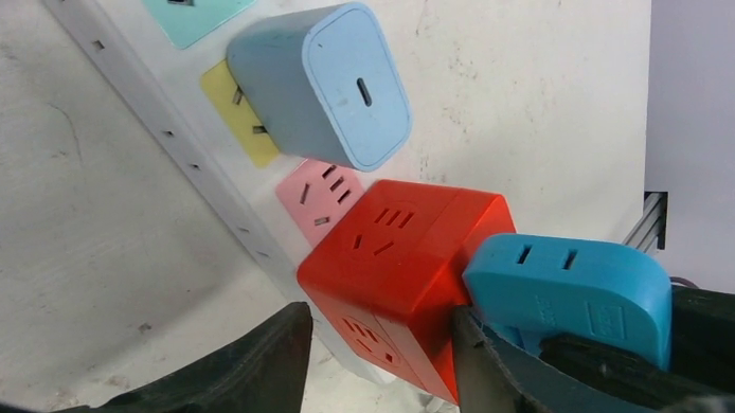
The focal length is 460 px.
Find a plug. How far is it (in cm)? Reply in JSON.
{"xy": [554, 286], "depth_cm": 11.8}
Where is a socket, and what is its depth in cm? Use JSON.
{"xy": [320, 190], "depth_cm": 17.1}
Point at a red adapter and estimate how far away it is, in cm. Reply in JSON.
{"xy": [379, 274], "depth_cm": 14.8}
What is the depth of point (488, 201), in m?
0.154
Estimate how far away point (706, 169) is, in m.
0.596
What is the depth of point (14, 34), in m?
0.125
